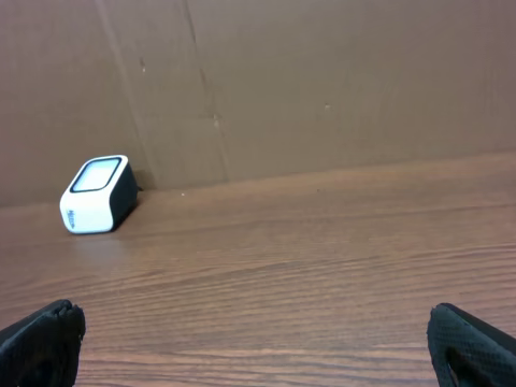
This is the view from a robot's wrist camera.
Width of the scanner greater than 3 inches?
Yes.

What's the camera's distance to the scanner in inches?
About 21.3 inches.

